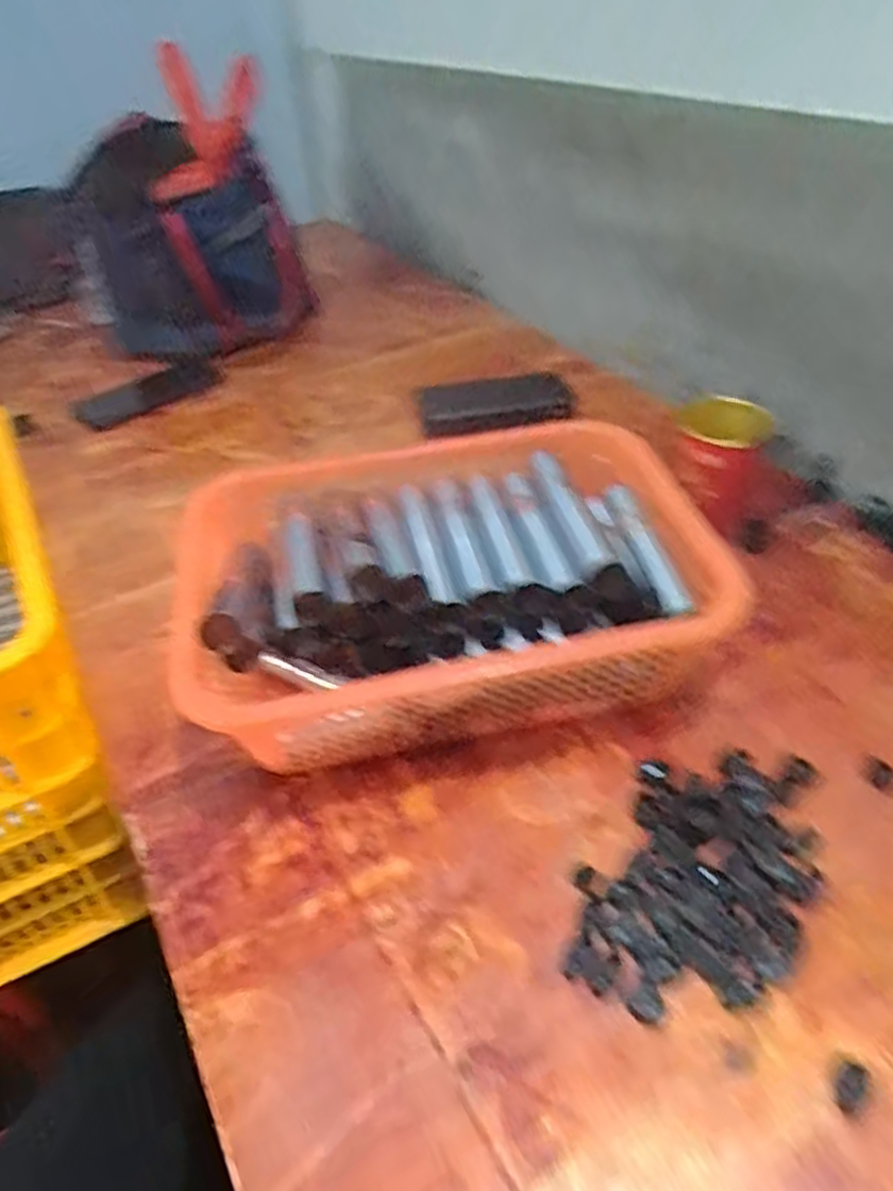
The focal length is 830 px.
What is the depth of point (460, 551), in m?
0.527
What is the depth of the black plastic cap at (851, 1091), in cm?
35.9
